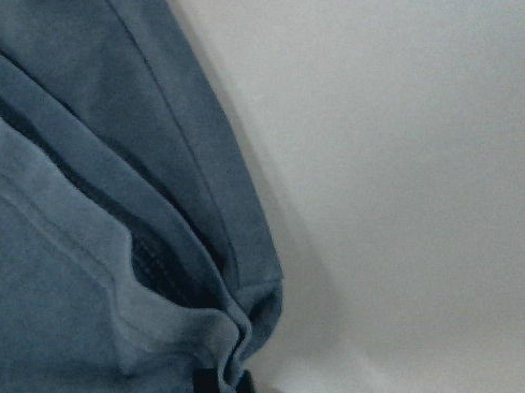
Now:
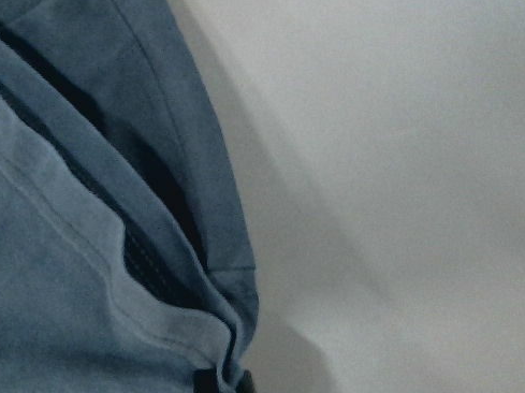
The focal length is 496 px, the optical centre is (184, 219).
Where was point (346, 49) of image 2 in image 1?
[375, 33]
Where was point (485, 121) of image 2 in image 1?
out of view
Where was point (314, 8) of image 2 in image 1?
out of view
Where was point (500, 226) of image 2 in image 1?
out of view
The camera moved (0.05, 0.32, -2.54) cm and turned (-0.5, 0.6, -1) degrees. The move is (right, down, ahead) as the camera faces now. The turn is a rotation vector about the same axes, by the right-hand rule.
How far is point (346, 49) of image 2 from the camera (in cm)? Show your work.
Match in image 1: (375, 33)
Lens distortion: small
Without the rotation = (375, 33) rotated by (0.5, -0.6, 1) degrees = (373, 32)
Parallax in x = 373 - 346 = 27 px
Pixels from centre = 373 - 184 = 189 px
Depth = (focal length * move right - pixels from centre * move ahead) / parallax = (496 * 0.05 - 189 * (-2.54)) / 27 = (24.8 - (-480.06)) / 27 = 504.86 / 27 = 18.7 cm
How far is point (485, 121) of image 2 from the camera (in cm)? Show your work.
Match in image 1: out of view, so can't triangulate
Depth by eye ~ 17.9 cm
